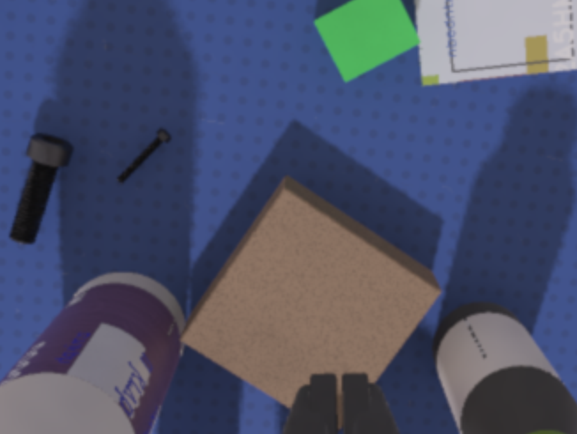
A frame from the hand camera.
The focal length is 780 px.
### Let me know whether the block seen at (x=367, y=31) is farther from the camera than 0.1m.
Yes.

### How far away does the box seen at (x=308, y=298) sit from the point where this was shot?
~0.339m.

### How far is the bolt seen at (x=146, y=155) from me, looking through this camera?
~0.350m.

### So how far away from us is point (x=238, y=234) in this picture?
~0.362m.

